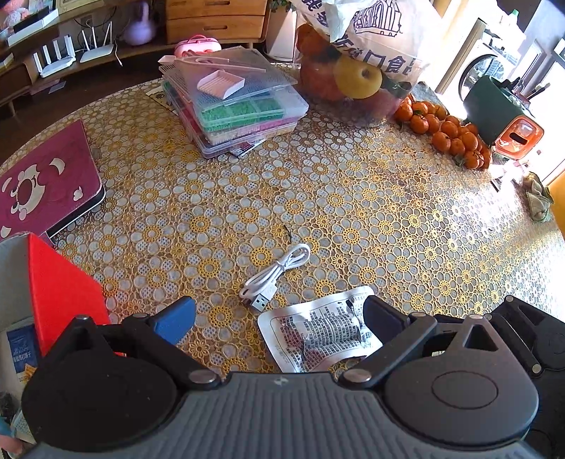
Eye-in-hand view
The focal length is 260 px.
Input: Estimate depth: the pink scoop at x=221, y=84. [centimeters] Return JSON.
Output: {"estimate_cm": 27.3}
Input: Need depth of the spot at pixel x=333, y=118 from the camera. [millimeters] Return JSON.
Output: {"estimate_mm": 365}
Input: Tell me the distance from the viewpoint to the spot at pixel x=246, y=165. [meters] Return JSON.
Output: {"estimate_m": 0.292}
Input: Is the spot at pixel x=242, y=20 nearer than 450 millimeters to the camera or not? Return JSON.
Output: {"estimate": false}
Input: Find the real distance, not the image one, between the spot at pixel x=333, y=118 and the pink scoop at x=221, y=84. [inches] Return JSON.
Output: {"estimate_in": 6.9}
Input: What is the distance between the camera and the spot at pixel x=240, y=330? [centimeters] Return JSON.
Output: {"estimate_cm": 20.9}
